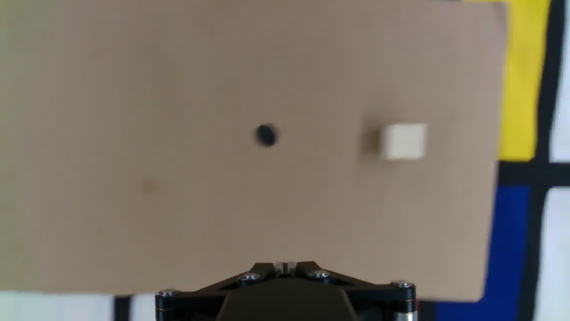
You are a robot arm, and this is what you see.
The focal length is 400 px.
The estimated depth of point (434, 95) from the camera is 15.7 in.
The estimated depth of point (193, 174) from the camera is 15.6 in.
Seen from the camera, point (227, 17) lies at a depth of 15.3 in.
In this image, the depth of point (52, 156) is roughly 15.4 in.
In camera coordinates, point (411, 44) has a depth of 15.5 in.
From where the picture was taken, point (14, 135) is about 15.3 in away.
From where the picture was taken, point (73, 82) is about 15.2 in away.
